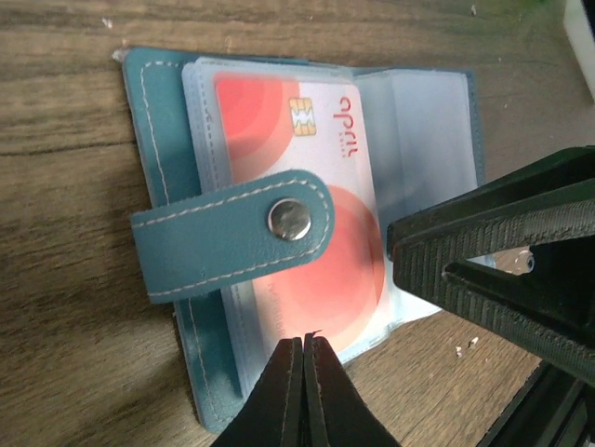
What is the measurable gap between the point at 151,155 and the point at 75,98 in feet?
0.068

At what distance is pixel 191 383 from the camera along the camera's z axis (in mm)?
98

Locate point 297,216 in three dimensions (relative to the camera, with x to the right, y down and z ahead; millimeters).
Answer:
(-1, -2, 82)

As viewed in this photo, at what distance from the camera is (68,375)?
83 millimetres

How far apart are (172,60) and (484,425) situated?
22.7cm

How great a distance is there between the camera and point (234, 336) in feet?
0.327

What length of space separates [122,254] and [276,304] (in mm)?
43

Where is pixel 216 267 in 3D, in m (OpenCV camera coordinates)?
(-0.019, 0.009, 0.082)

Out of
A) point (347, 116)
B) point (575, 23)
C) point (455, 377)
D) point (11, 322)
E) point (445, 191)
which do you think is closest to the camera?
point (11, 322)

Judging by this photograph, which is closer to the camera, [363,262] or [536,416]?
[363,262]

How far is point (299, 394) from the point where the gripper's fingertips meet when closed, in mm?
29

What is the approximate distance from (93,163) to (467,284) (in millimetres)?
108

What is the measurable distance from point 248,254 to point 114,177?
4.0cm

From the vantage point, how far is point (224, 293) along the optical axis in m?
0.098

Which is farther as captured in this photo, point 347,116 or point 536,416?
point 536,416

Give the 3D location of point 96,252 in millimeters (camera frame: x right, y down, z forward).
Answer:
(-49, 6, 87)

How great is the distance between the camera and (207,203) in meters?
0.080

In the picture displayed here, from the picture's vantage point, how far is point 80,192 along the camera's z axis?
0.085 metres

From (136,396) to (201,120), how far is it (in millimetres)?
72

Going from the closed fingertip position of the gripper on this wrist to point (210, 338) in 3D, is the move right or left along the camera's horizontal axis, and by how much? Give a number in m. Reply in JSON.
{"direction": "left", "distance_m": 0.025}

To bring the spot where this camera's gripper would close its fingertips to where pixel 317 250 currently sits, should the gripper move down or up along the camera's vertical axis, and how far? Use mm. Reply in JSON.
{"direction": "up", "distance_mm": 29}

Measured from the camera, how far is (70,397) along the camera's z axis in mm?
83

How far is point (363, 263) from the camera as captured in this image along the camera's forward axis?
125mm

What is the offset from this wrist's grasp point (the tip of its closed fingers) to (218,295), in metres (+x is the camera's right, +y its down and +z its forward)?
(-0.023, -0.016, 0.005)

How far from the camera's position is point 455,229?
0.106 meters

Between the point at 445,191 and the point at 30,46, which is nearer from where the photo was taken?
the point at 30,46

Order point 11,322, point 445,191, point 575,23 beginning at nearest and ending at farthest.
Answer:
point 11,322
point 445,191
point 575,23
